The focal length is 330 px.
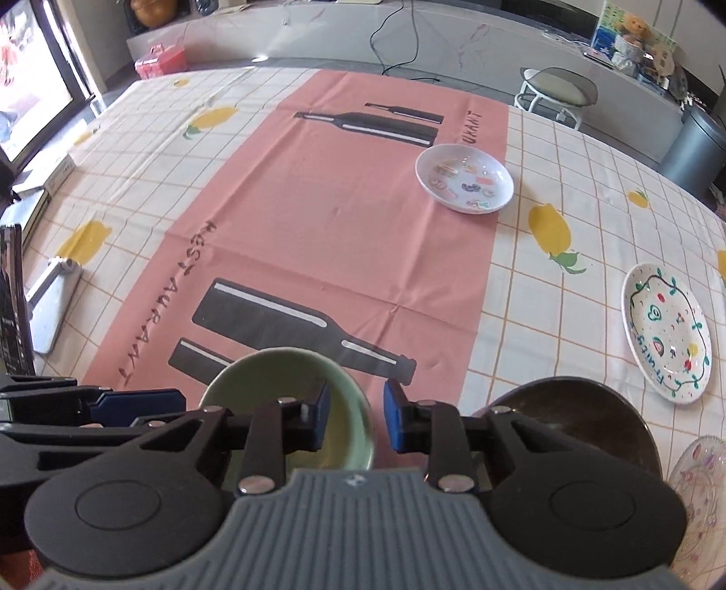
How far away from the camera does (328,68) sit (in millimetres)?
1261

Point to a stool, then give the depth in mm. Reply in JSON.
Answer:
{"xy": [556, 88], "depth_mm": 830}

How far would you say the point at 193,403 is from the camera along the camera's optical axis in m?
0.223

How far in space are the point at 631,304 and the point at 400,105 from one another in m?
0.355

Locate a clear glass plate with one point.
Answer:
(703, 490)

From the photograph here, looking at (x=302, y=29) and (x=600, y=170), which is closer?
(x=600, y=170)

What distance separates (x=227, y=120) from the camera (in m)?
0.389

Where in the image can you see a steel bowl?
[576, 421]

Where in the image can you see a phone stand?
(50,290)

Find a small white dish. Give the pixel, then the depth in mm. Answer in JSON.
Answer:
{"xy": [465, 177], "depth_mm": 312}

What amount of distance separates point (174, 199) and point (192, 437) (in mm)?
326

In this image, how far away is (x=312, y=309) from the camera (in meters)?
0.255

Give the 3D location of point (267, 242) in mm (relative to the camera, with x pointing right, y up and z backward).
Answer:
(-78, 55, -285)

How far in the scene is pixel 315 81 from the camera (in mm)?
427

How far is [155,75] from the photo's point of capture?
4.354ft

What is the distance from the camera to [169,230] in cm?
29.9

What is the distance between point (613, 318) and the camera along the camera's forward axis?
241 mm

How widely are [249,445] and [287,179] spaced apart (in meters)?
0.302

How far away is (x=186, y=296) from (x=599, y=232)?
0.405 m

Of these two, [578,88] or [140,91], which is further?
[578,88]

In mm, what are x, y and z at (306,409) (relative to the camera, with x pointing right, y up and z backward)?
(-15, -31, -99)

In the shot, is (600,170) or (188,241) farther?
(600,170)

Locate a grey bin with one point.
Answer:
(692,145)
